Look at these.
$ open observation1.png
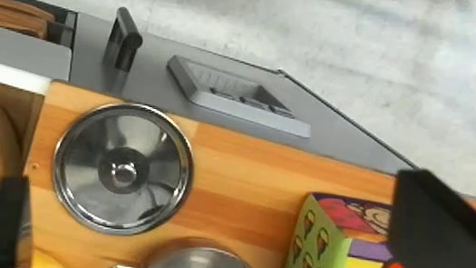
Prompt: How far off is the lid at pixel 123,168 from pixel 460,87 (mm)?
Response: 791

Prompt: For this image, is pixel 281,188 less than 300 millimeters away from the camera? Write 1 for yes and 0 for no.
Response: 0

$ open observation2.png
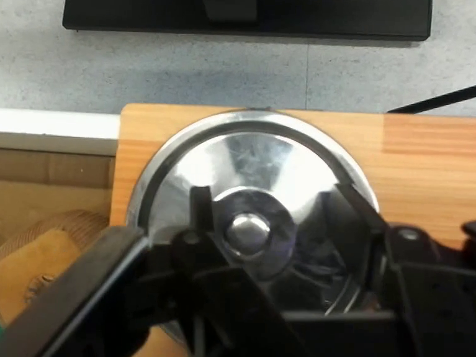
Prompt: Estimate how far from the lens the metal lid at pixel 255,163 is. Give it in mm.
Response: 176

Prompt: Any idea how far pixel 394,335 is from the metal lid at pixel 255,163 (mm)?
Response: 94

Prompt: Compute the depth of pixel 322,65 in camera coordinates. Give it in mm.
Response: 755

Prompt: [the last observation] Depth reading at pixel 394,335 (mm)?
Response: 93

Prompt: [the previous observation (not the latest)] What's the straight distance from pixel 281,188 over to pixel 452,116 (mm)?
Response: 714

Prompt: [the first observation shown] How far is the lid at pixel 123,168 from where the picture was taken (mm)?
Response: 455

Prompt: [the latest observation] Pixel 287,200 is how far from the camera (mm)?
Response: 174

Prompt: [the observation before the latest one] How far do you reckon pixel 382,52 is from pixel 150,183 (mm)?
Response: 695

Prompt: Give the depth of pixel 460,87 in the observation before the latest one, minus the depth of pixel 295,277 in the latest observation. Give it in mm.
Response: 947

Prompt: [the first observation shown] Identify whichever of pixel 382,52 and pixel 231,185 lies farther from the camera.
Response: pixel 382,52

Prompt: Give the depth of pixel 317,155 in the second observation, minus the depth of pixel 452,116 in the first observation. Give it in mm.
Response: -957

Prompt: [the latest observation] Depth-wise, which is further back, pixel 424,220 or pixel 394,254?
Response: pixel 424,220

